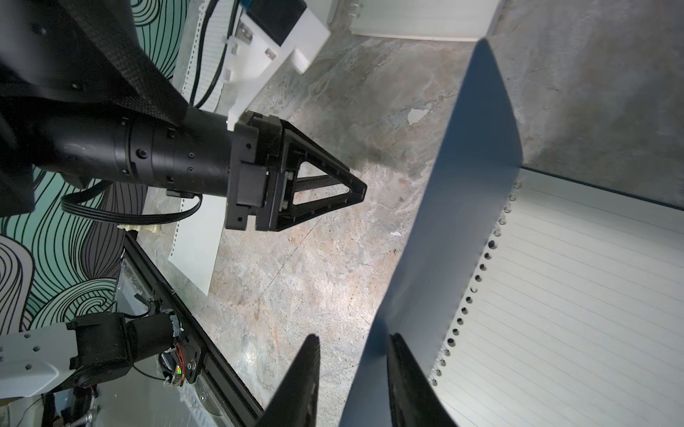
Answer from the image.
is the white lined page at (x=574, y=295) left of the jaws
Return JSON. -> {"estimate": false}
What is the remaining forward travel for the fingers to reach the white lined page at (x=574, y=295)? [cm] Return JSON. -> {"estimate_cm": 7.0}
